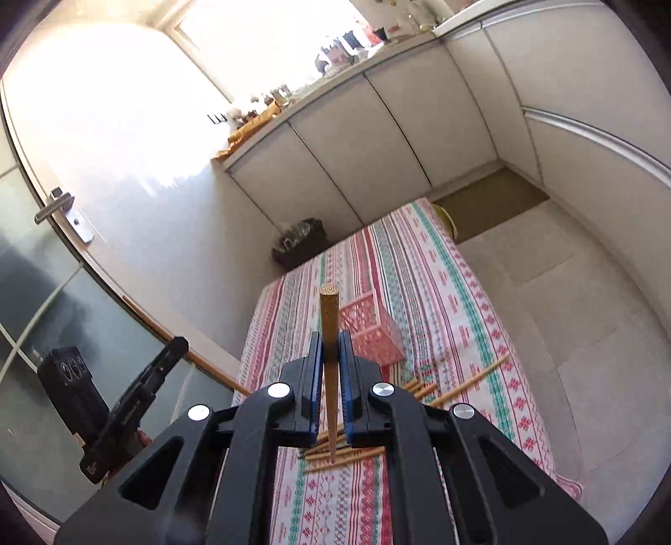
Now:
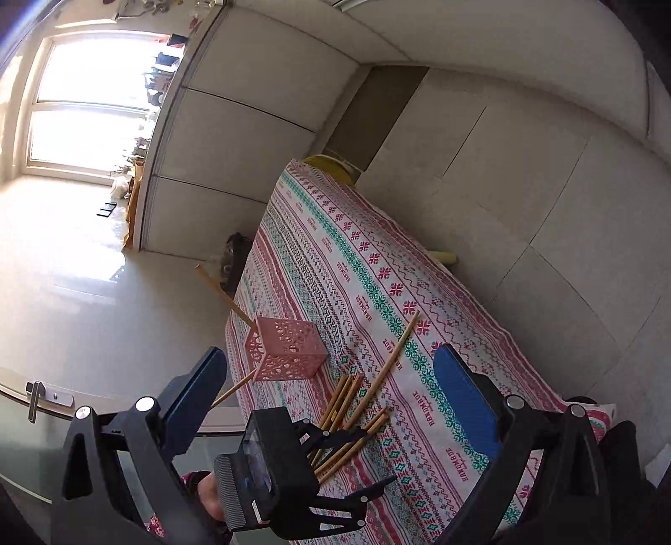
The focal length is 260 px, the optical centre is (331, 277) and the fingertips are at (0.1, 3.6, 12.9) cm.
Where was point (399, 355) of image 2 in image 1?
[480, 379]
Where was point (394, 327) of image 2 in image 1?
[485, 358]
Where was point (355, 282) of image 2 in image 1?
[461, 315]
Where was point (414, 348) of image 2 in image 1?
[496, 378]
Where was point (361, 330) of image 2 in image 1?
[453, 351]
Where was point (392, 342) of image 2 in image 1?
[477, 368]
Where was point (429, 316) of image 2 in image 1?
[514, 361]
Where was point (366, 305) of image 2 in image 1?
[467, 335]
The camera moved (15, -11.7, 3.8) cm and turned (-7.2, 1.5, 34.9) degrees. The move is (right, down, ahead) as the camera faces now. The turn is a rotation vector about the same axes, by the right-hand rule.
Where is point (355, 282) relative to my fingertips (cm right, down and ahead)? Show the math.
Match in image 1: (461, 315)
Lens distortion: too large to triangulate
Depth by eye: about 33.7 cm
Right of the camera = (x - centre x) * depth / focal length = (355 - 331) * 33.7 / 260 = 3.1 cm
Down from the camera = (y - centre y) * depth / focal length = (282 - 277) * 33.7 / 260 = 0.6 cm
Offset = (right, down, depth) - fingertips = (3.1, 0.6, 33.7) - (0.1, 3.6, 12.9) = (3.0, -3.0, 20.8) cm
Is that point where the fingertips would close? no
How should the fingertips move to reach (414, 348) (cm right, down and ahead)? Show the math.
Match in image 1: (496, 378)
Lens distortion: too large to triangulate
Depth by eye: about 24.2 cm
Right of the camera: about 8.3 cm
Down from the camera: about 7.1 cm
Offset = (right, down, depth) - fingertips = (8.3, 7.1, 24.2) - (0.1, 3.6, 12.9) = (8.2, 3.5, 11.3) cm
Is that point where the fingertips would close? no
